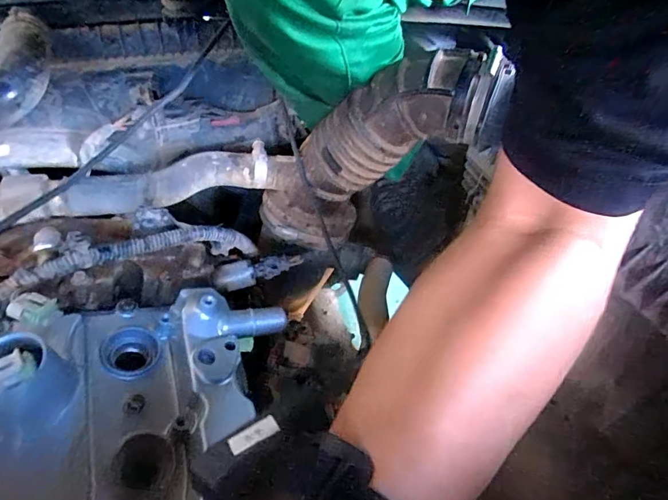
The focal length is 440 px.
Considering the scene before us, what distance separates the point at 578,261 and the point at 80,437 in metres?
0.323

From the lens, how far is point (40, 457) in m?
0.283

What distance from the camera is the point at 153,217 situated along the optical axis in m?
0.375

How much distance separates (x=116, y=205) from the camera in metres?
0.405

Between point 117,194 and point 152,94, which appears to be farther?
point 152,94

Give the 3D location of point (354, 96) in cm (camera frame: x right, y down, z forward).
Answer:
(2.0, -14.4, 41.2)

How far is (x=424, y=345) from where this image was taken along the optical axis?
199 millimetres

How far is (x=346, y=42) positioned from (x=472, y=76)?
108 mm

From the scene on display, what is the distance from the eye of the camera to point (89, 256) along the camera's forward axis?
1.075ft

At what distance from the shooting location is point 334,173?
0.460 meters

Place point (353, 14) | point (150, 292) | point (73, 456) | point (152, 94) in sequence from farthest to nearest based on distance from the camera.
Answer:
1. point (152, 94)
2. point (150, 292)
3. point (353, 14)
4. point (73, 456)

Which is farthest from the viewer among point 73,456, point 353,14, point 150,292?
point 150,292

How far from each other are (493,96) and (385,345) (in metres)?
0.247

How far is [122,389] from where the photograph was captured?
32.6cm

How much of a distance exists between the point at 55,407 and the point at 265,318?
155 millimetres

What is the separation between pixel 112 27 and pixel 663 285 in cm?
56.1

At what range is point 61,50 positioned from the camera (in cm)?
46.0

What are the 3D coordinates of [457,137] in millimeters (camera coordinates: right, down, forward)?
(110, -101, 390)

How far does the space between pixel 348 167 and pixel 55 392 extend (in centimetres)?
31.0

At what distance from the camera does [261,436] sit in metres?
0.210

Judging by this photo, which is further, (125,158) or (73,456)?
(125,158)

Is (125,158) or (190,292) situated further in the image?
(125,158)

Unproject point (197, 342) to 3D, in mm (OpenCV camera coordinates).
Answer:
(-102, 69, 326)
